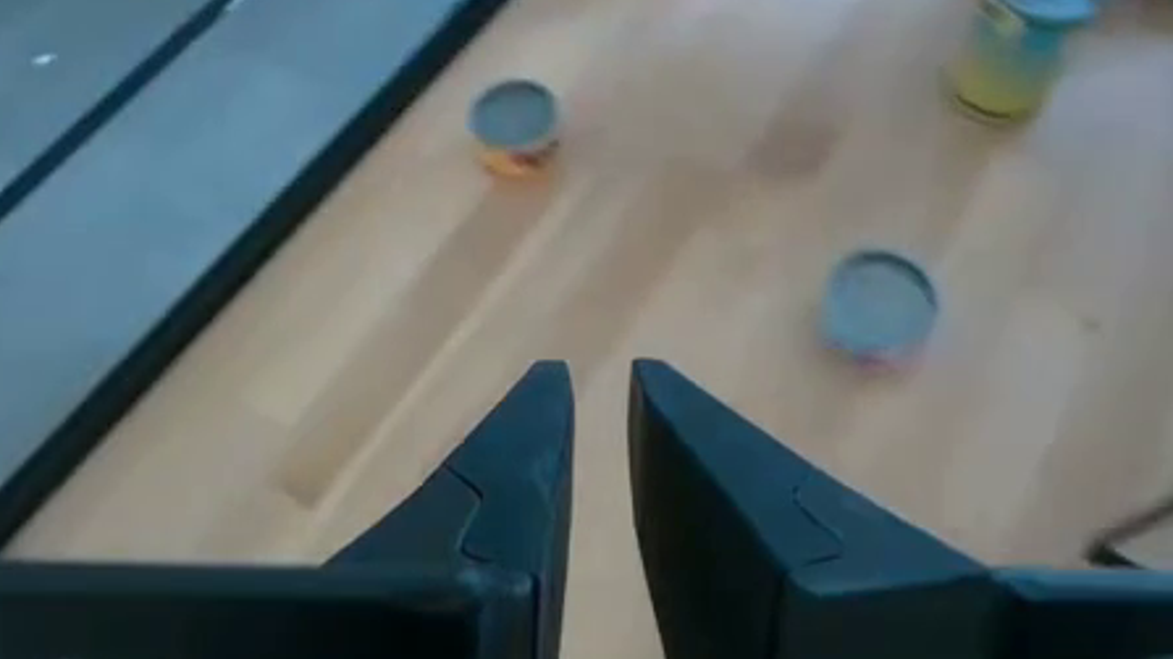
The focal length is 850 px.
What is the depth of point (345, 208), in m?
0.616
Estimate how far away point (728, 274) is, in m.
0.550
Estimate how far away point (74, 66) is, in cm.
205.8
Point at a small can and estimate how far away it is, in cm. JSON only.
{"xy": [515, 111], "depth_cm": 60.6}
